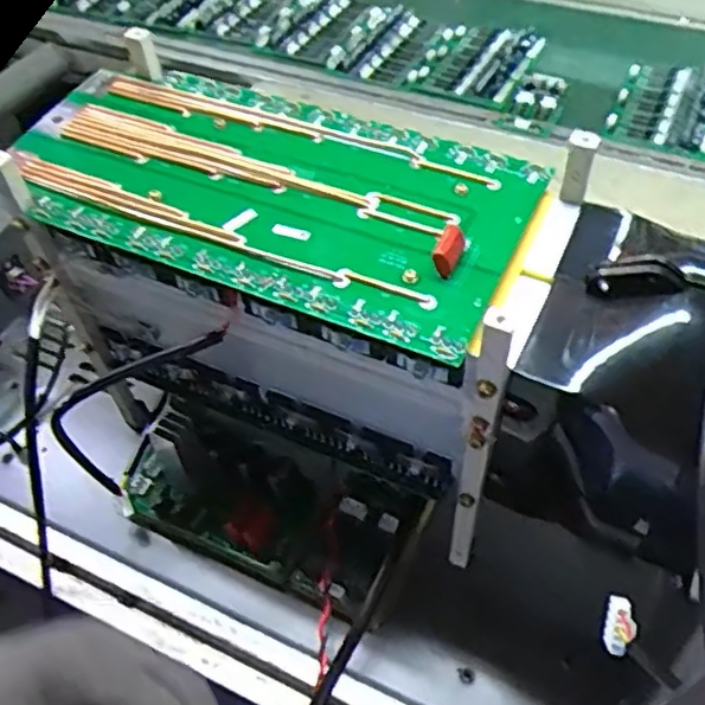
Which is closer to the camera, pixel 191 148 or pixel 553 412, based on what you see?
pixel 553 412

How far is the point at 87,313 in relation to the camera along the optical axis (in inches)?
18.65

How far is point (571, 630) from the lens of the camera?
462 millimetres

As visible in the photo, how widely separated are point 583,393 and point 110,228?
246mm

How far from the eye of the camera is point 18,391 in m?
0.602

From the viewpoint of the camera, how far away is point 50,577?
0.513 m

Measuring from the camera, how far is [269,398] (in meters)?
0.463

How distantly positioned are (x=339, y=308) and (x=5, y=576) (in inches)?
13.45

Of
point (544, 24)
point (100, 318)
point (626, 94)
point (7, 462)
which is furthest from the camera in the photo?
point (544, 24)

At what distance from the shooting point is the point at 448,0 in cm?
98.9

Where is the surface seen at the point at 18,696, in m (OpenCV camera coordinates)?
(-0.131, 0.135, 0.288)

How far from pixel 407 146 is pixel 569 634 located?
0.311 meters

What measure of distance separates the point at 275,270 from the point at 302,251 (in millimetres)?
24

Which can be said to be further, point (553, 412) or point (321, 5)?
point (321, 5)

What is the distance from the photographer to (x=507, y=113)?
85.5 centimetres

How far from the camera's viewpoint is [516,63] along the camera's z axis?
93.8cm

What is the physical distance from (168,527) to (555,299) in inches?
12.32

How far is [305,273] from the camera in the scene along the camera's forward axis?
1.181ft

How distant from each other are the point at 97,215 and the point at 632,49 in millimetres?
795

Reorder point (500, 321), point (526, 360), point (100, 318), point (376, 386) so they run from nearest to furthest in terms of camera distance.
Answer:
point (500, 321) → point (526, 360) → point (376, 386) → point (100, 318)

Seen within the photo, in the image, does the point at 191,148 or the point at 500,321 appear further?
the point at 191,148

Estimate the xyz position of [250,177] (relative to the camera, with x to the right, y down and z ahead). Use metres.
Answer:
(-0.054, -0.094, 0.400)

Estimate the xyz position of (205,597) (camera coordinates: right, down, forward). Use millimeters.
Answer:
(-99, 165, 496)
